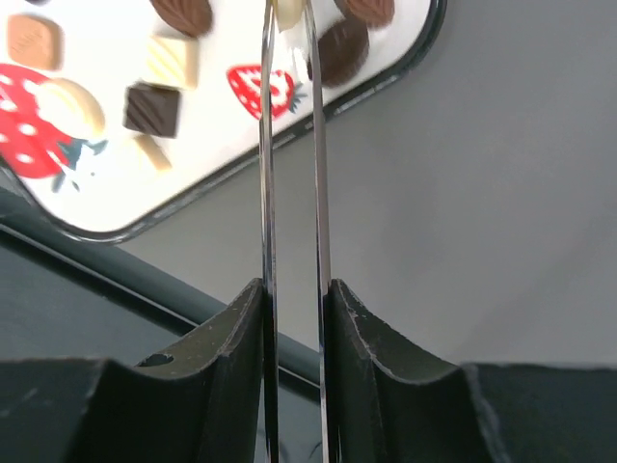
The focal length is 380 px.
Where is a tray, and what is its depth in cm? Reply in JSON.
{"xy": [103, 200], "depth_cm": 23.6}
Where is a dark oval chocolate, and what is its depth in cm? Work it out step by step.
Location: (189, 16)
Opposite edges: (161, 18), (212, 18)
Span in the image = 212 - 161 = 51 px
Actual span ≈ 2.7 cm
Depth = focal length * actual span / span in the image = 380 * 2.7 / 51 = 20.1 cm
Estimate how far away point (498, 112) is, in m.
0.21
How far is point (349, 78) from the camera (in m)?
0.20
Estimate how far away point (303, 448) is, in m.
0.30
